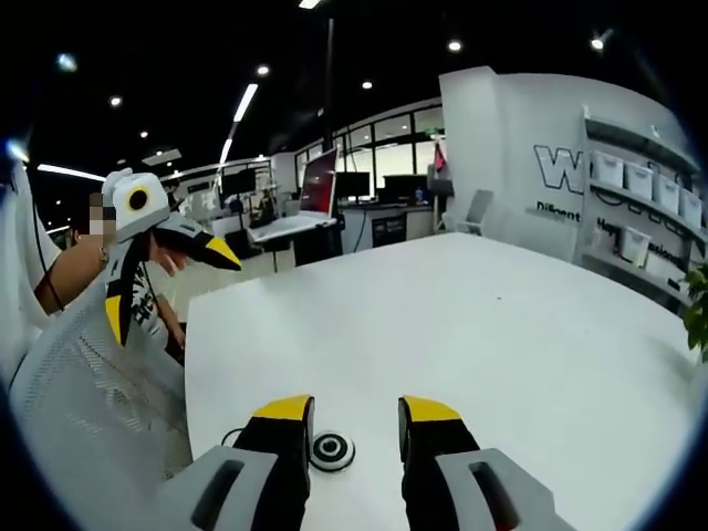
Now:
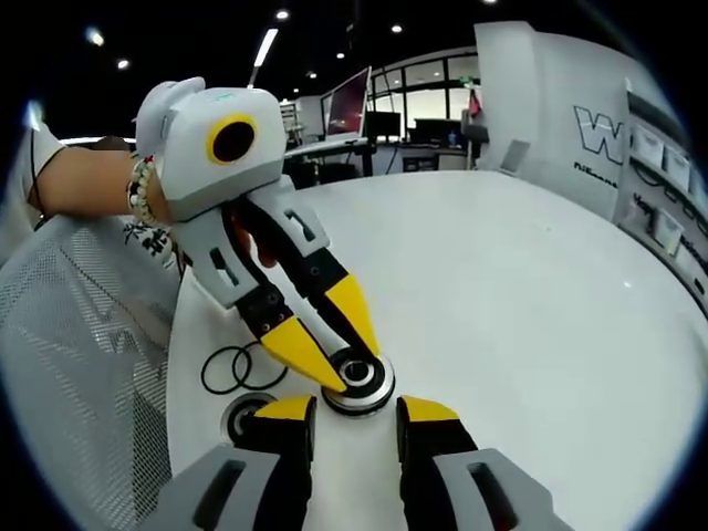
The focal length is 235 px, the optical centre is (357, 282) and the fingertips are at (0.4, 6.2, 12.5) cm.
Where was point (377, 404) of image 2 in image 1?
[346, 463]
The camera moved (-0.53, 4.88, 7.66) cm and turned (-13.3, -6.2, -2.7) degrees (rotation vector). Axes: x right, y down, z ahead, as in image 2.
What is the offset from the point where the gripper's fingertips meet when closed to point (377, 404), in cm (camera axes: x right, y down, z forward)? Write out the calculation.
Same point in image 1: (346, 463)
Lens distortion: too large to triangulate
Depth by eye ≈ 11.3 cm
Right of the camera ≈ 1.1 cm
Down from the camera ≈ 6.5 cm
Offset = (right, down, depth) − fingertips = (1.1, 6.5, 11.3) − (0.4, 6.2, 12.5) = (0.7, 0.3, -1.2) cm
Between the fingers? yes
